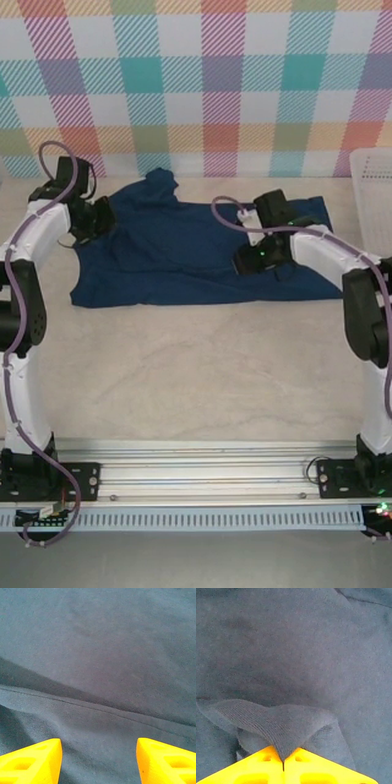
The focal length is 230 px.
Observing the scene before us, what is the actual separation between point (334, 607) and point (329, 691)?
0.241 ft

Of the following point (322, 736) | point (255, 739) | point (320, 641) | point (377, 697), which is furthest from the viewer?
point (377, 697)

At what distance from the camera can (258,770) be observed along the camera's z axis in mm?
72

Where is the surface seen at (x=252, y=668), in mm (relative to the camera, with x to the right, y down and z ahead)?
(-32, -14, 176)

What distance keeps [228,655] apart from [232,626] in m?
0.021

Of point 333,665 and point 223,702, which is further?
point 333,665

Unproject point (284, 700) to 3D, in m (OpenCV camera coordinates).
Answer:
(-0.008, 0.012, 0.190)

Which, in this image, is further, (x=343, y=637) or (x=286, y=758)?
(x=343, y=637)

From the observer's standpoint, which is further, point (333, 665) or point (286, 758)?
point (333, 665)

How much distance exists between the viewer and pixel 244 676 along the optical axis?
0.174 meters

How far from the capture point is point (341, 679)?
21.3 centimetres

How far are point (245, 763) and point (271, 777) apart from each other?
12 millimetres

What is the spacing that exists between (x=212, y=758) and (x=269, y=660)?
82 mm

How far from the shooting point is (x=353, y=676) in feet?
0.717

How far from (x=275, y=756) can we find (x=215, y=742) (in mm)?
96

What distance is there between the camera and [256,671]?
0.178 meters

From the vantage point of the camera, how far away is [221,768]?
0.551 ft

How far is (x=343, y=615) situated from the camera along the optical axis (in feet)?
0.677

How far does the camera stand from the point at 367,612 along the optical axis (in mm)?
218

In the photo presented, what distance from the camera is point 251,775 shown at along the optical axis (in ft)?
0.235

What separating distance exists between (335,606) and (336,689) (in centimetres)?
7.3

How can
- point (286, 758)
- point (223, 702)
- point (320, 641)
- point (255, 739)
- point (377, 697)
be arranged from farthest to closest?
point (377, 697), point (320, 641), point (223, 702), point (255, 739), point (286, 758)

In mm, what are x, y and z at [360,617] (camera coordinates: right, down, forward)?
(61, -63, 215)
